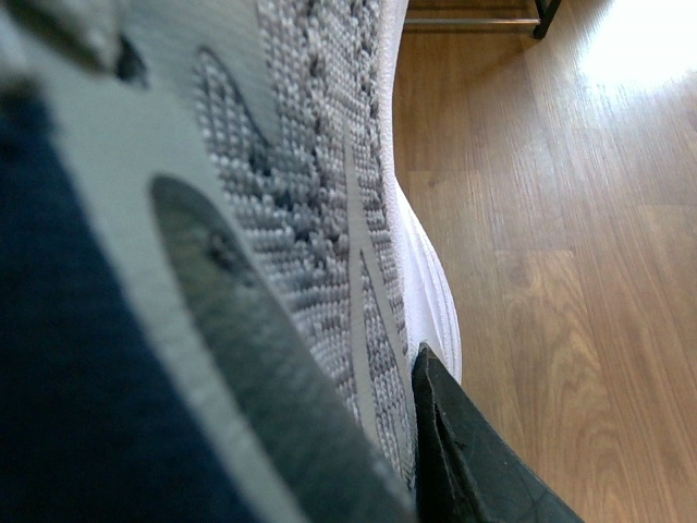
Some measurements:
(1) From the camera, how far is the sneaker at pixel <317, 218>, in mm?
Solution: Estimated at 67 mm.
(2) So is the point at <612, 342> further from the camera than 200 mm, would you say?
Solution: Yes
(3) Distance, the sneaker at pixel <317, 218> to the point at <612, 342>, in mm?
Solution: Somewhere around 555 mm.
(4) Tell me how far into the scene the point at <663, 470> sits, measured from the camera. I need it in mm.
Solution: Depth: 451 mm.
